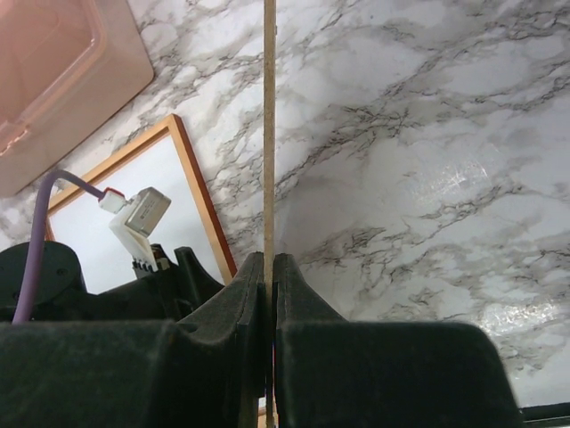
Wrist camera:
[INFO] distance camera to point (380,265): 39.8 centimeters
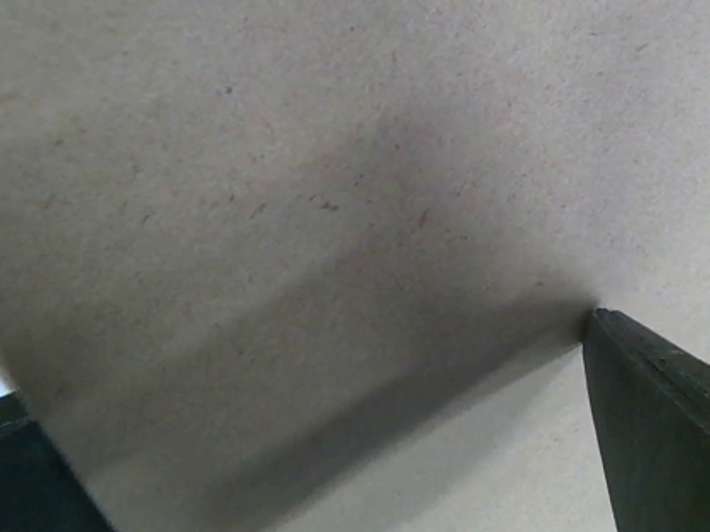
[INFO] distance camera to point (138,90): 7.8 centimeters
